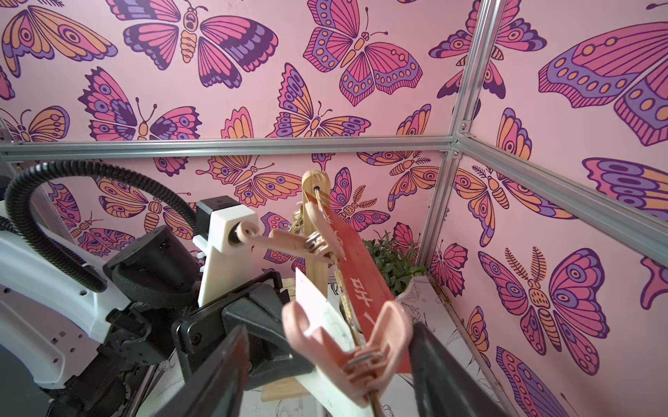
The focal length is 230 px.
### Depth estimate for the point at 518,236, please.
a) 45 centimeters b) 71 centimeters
a

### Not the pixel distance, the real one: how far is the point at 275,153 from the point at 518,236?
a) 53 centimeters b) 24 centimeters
a

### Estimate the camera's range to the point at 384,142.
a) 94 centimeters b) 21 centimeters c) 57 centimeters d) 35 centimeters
c

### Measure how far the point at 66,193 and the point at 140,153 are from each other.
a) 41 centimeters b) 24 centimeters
b

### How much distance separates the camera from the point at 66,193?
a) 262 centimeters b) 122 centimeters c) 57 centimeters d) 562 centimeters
c

